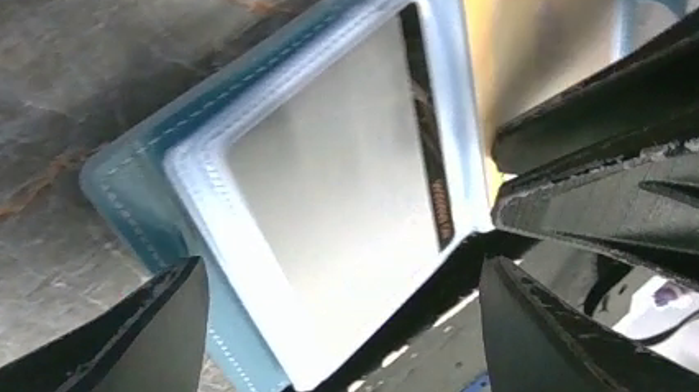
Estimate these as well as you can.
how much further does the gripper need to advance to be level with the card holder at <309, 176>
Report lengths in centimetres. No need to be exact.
~2 centimetres

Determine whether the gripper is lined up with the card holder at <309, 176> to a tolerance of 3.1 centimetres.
yes

